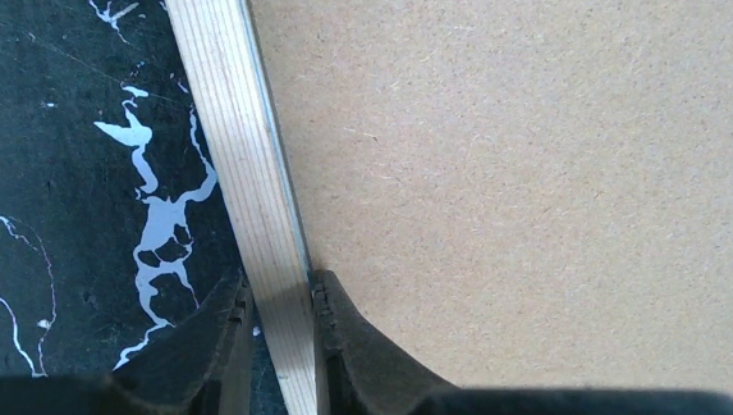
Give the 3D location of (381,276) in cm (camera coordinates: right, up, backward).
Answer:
(0.4, -1.9, -15.4)

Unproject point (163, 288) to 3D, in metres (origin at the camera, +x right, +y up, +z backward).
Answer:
(-0.058, -0.023, -0.152)

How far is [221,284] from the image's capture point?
126mm

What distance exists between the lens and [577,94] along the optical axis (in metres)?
0.14

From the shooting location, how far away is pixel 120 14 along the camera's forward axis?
0.12 meters

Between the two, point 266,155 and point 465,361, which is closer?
point 266,155

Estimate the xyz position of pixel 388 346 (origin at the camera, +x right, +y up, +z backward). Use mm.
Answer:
(3, -23, -94)

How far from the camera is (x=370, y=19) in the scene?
124 millimetres

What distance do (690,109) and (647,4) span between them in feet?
0.10

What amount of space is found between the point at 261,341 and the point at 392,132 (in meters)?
0.07

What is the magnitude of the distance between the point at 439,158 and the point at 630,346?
9.3 centimetres

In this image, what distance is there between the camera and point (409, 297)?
15.9cm

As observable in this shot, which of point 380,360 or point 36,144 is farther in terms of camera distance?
point 36,144

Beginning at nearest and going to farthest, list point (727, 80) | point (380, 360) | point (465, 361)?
point (380, 360), point (727, 80), point (465, 361)

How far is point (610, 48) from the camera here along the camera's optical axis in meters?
0.14

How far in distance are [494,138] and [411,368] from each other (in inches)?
2.96

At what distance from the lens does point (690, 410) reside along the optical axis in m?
0.04

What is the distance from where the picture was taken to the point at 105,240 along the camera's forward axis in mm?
142

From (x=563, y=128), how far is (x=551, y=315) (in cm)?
5.8

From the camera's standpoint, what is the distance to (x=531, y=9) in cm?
13.0

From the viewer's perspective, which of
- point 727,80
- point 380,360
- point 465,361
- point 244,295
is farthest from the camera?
point 465,361

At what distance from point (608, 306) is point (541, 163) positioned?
5.5 cm

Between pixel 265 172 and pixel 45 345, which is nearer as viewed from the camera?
pixel 265 172
